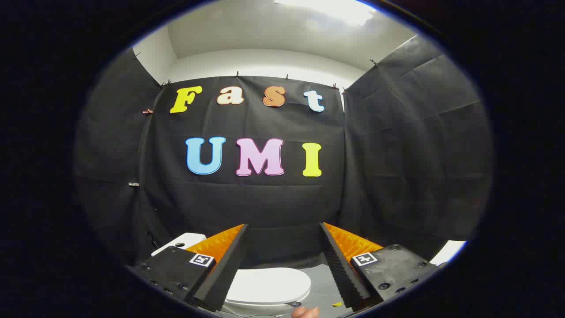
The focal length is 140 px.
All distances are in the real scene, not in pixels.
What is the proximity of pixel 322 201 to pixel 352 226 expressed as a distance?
380mm

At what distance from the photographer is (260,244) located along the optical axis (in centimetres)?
93.8

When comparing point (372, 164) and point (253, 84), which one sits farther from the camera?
point (253, 84)

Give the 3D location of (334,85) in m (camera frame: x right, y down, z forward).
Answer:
(0.546, -1.042, 1.354)

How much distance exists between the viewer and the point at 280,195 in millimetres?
1022

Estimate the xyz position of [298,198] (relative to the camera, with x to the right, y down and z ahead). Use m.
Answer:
(0.087, 0.285, 1.055)

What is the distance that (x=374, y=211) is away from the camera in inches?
33.70

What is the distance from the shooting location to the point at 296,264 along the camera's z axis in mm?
998

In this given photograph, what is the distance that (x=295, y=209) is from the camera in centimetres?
103.9

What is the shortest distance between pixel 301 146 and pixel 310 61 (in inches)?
58.44

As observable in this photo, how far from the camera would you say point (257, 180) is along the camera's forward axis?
0.999 metres

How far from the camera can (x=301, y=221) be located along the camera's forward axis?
3.413ft

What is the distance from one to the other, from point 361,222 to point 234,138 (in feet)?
4.071

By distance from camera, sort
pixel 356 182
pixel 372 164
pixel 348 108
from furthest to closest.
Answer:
1. pixel 348 108
2. pixel 356 182
3. pixel 372 164

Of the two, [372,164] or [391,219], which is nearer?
[391,219]

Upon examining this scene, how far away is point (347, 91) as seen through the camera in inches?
48.37

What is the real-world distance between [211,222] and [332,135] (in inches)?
50.55
